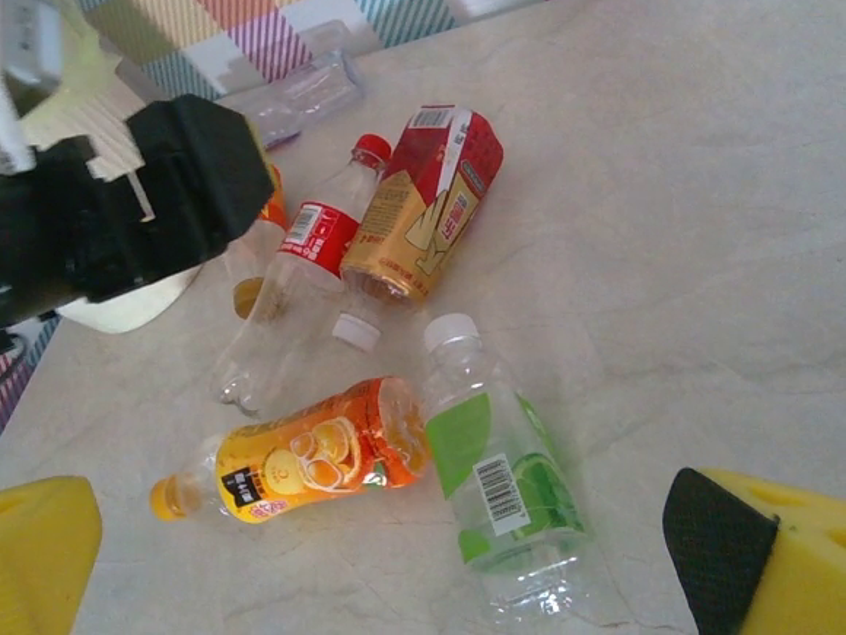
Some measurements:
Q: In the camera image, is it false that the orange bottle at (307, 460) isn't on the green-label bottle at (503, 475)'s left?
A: yes
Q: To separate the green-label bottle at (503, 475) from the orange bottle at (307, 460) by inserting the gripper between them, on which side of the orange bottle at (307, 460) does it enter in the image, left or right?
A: right
